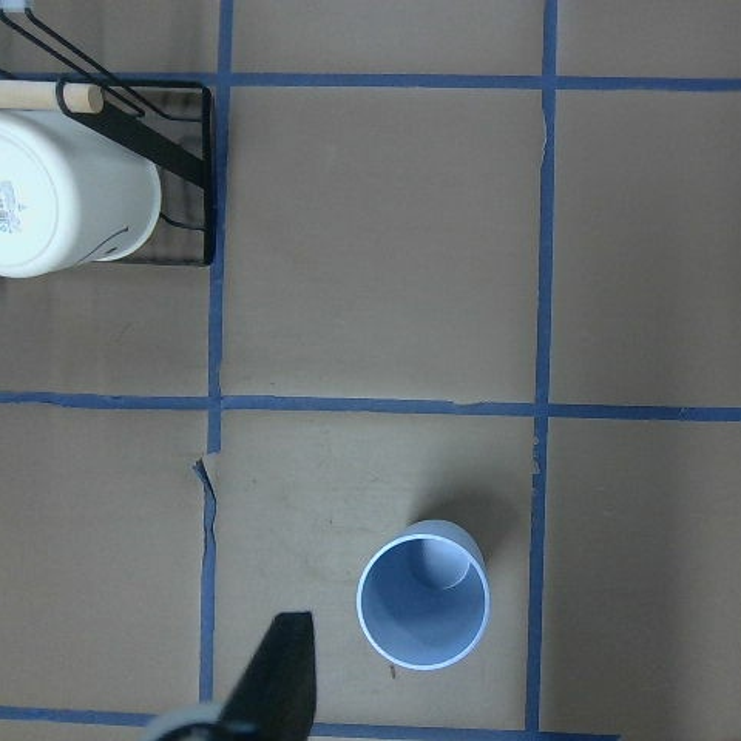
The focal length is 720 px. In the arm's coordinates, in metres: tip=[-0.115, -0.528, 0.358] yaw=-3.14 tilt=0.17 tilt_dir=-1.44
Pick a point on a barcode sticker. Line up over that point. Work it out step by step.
Barcode sticker: pixel (13, 209)
Where the gripper would land: (505, 478)
Error right in the picture ≈ -0.260 m
Error up in the picture ≈ 0.160 m
Picture right, in the arm's axes = (cos(yaw), sin(yaw)) = (cos(-3.14), sin(-3.14)) = (-1.000, -0.002)
Picture up, in the arm's axes = (-sin(yaw), cos(yaw)) = (0.002, -1.000)
Move = error right × picture right + error up × picture up = -0.260 × (-1.000, -0.002) + 0.160 × (0.002, -1.000) = (0.260, -0.159) m
New position = tip + move = (-0.115, -0.528) + (0.260, -0.159) = (0.145, -0.687) m
Distance to move = √(0.260² + (-0.159)²) = 0.305 m
Lined up to begin with (within 0.02 m)? 0.305 ≥ 0.02, so no
